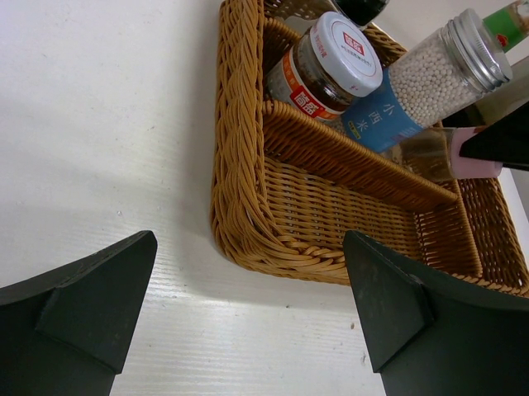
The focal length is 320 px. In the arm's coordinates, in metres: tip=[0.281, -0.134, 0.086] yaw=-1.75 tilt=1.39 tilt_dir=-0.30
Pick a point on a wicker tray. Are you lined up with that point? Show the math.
Wicker tray: pixel (294, 185)
Where the gripper would land, going straight down: (182, 273)
Error right in the picture ≈ 0.086 m
Error up in the picture ≈ 0.087 m
Picture right, in the arm's axes = (cos(yaw), sin(yaw)) = (cos(-1.75), sin(-1.75)) = (-0.178, -0.984)
Picture up, in the arm's axes = (-sin(yaw), cos(yaw)) = (0.984, -0.178)
Move = error right × picture right + error up × picture up = 0.086 × (-0.178, -0.984) + 0.087 × (0.984, -0.178) = (0.070, -0.100) m
New position = tip + move = (0.281, -0.134) + (0.070, -0.100) = (0.351, -0.234) m
Length of the move = √(0.070² + (-0.100)²) = 0.122 m
Lined up (within 0.02 m)? 0.122 ≥ 0.02, so no
